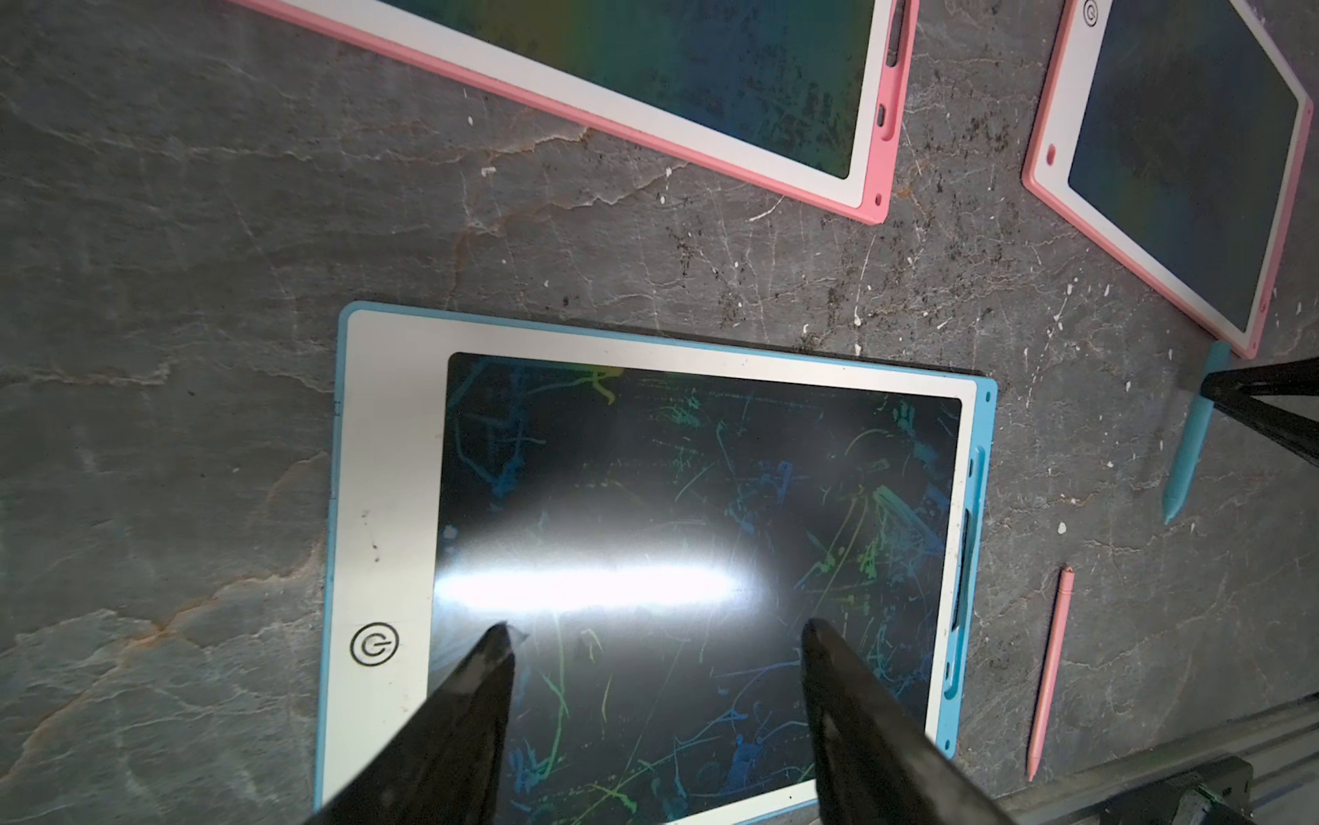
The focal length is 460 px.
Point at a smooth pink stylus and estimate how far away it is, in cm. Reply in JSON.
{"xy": [1069, 574], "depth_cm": 26.8}
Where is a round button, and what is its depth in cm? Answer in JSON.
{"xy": [373, 648], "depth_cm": 14.2}
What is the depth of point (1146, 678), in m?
0.31
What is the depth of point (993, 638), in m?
0.25
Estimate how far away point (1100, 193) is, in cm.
25.7
